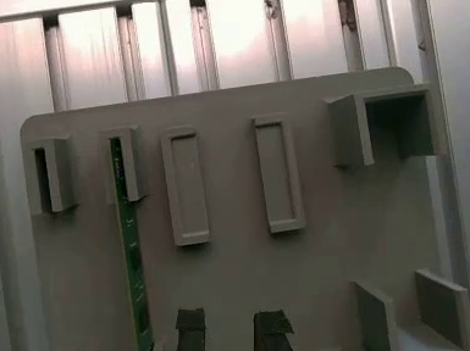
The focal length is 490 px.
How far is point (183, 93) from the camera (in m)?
0.257
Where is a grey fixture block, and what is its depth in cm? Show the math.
Position in the image: (403, 113)
Edge pixels: (334, 133), (437, 117)
Size in pixels = √((437 - 334)² + (133 - 117)²) = 104 px
True size ≈ 4.7 cm
Distance from the camera = focal length · true size / size in pixels = 490 · 4.7 / 104 = 22.1 cm
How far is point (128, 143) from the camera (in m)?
0.227
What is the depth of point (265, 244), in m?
0.248
